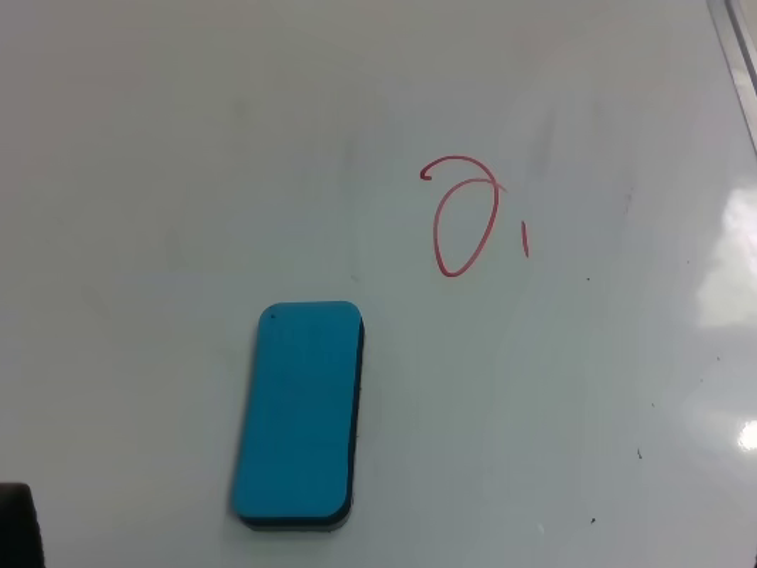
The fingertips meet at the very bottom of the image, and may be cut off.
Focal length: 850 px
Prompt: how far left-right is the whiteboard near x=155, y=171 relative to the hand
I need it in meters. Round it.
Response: About 0.14 m left.

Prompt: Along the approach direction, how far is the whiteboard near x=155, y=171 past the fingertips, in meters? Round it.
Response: Something like 0.42 m.

